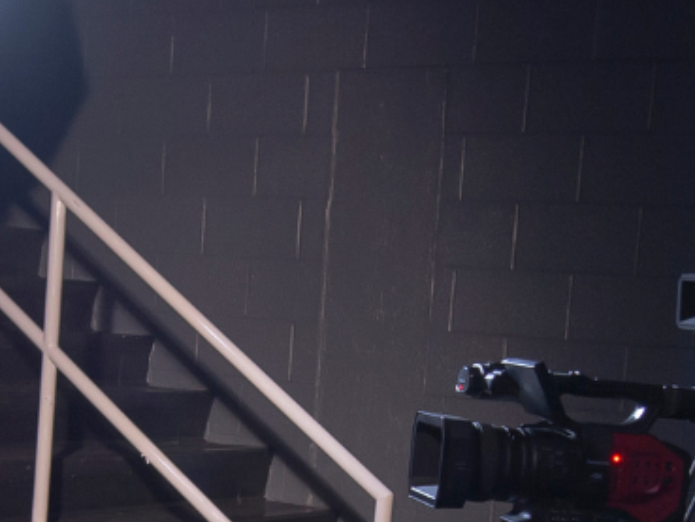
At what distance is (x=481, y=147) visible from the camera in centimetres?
363

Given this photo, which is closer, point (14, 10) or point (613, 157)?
point (613, 157)

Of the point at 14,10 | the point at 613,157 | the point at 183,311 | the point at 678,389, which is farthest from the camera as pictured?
the point at 14,10

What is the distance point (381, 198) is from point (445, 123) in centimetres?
27

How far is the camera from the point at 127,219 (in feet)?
13.3

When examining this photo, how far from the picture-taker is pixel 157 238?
13.1 feet

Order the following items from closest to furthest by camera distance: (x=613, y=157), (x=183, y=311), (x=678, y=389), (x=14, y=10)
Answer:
(x=678, y=389) → (x=183, y=311) → (x=613, y=157) → (x=14, y=10)

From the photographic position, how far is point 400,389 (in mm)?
3716

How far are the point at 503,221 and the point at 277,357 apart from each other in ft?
2.54

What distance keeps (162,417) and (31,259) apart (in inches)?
29.8

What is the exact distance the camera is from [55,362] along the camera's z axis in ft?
9.39

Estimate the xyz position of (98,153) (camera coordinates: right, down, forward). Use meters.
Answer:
(-0.83, -0.36, 4.08)

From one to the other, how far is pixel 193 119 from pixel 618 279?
1.32m

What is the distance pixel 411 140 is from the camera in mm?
3689

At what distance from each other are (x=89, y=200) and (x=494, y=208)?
1.32 meters

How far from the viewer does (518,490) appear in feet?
6.68

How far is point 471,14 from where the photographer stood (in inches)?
143

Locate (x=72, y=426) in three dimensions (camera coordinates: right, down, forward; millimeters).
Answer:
(-840, 509, 3738)

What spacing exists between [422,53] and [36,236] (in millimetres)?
1409

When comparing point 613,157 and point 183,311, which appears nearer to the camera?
point 183,311

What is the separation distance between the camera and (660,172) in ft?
11.5

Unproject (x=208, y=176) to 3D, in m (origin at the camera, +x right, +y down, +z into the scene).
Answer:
(-0.45, -0.27, 3.93)

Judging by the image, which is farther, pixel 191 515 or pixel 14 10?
pixel 14 10
